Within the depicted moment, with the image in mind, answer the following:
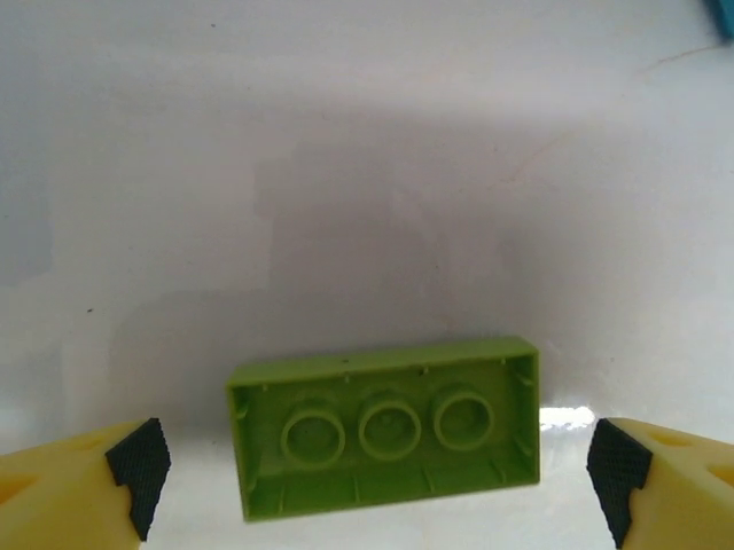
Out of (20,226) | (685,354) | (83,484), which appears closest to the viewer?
(83,484)

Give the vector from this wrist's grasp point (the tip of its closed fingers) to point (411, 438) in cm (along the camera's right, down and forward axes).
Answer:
(0.8, 0.0, 0.3)

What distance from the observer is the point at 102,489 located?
75 millimetres

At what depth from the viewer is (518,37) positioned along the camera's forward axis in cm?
9.4

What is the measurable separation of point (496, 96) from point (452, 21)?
18mm

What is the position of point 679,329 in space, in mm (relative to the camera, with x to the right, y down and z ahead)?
(77, 14, 110)

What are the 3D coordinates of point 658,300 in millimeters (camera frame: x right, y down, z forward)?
(70, 6, 108)

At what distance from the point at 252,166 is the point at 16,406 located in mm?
73

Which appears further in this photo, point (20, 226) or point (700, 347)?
point (700, 347)

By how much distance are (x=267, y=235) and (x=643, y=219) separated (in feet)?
0.28

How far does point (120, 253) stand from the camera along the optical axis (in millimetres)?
94

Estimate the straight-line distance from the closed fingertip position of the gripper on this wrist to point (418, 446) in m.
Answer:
0.01

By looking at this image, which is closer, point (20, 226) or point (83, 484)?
point (83, 484)

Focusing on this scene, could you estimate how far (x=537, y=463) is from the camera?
96 mm

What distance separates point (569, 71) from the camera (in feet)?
0.32

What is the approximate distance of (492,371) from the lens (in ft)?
0.32

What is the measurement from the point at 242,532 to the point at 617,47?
0.14 meters

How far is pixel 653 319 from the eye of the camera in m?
0.11

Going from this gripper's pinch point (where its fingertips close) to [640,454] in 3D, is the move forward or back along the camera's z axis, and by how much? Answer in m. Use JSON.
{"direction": "back", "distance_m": 0.017}

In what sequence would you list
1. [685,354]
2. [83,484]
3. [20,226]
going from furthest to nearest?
1. [685,354]
2. [20,226]
3. [83,484]

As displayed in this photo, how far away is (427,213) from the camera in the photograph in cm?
9.9

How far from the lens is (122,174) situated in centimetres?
9.1

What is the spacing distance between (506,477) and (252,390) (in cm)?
5.8

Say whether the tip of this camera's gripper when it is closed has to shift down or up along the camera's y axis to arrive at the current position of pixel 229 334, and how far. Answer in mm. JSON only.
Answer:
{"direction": "up", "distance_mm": 22}

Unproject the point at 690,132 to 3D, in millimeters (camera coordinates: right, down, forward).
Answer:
(74, -32, 102)
